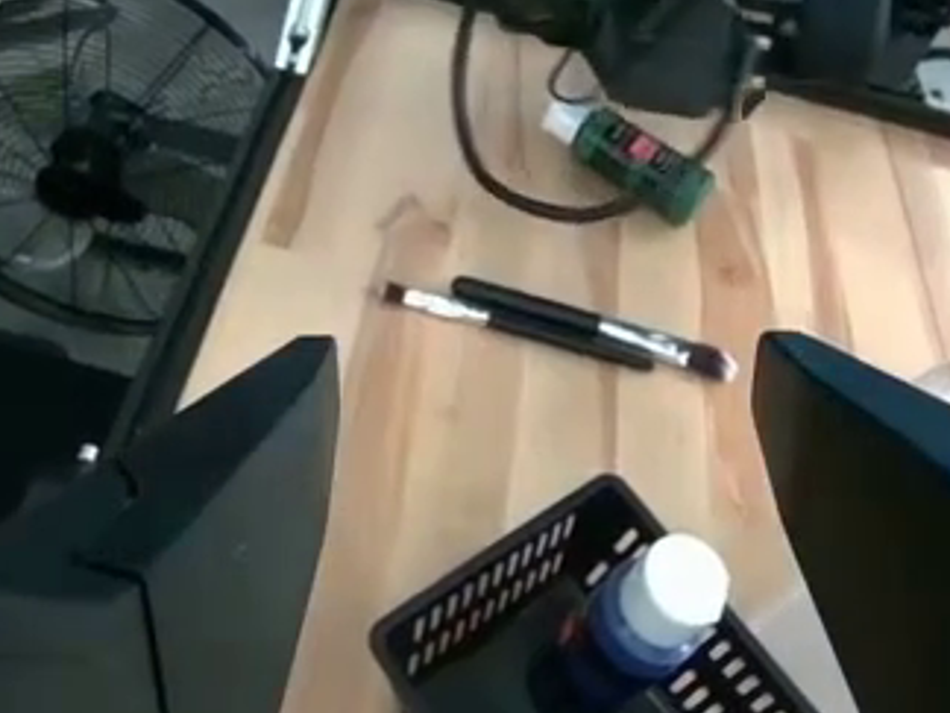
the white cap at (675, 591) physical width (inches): 1.0
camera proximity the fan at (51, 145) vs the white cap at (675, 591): white cap
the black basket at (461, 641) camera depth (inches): 13.4
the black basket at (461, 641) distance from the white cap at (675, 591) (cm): 9.9
